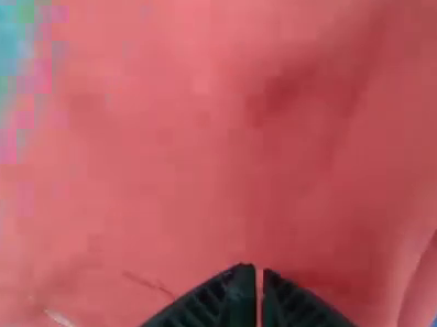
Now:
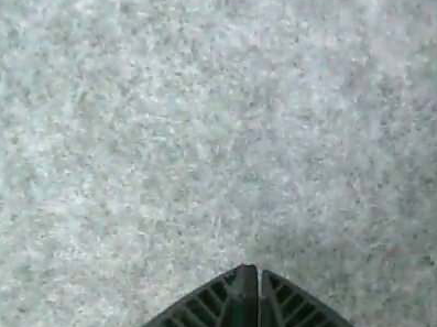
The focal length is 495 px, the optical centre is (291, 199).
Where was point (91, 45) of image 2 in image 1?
out of view
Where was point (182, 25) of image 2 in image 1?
out of view
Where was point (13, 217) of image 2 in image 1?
out of view
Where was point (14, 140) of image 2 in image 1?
out of view
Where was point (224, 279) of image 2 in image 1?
on the gripper
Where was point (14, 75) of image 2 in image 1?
out of view
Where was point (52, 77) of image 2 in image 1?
out of view
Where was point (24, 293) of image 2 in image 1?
out of view
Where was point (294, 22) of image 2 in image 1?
out of view
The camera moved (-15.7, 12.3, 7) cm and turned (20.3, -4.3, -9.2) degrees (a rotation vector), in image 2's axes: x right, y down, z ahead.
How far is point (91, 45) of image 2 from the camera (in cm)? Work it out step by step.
Match in image 1: out of view, so can't triangulate
Depth by eye: about 14.5 cm
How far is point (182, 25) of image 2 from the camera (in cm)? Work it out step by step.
Match in image 1: out of view, so can't triangulate
Depth by eye: about 14.5 cm
